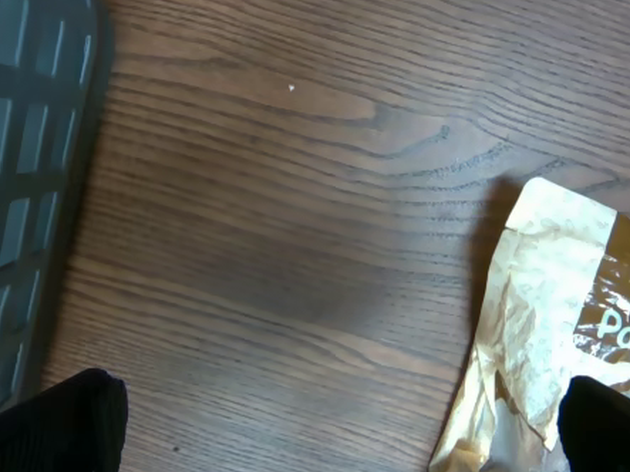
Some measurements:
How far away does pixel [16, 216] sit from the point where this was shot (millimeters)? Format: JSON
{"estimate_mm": 196}
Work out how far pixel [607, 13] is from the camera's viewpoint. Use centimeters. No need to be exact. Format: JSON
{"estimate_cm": 22}
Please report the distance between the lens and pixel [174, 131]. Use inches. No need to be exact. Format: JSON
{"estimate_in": 10}
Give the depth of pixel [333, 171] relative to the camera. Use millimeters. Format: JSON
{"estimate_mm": 243}
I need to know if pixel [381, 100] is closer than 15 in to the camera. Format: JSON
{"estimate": true}
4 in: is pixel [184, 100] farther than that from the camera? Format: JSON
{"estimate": true}
